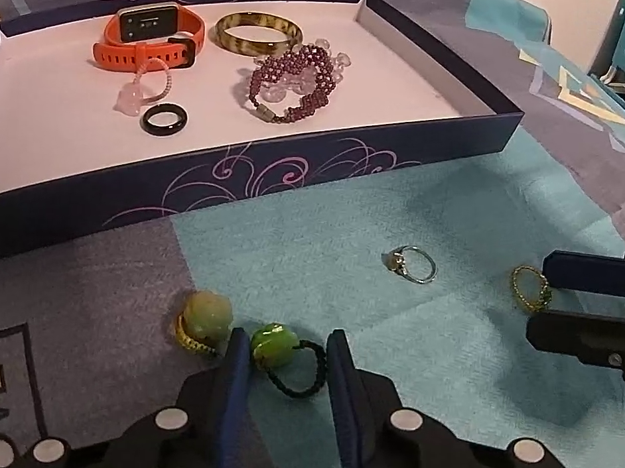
Facing the camera, which way do I nudge the green stone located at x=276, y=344 so it gets nearer the orange watch, my right or left?
right
If an object at the centre and the orange watch were listed from right to left, would the orange watch be listed after or before the centre object?
after
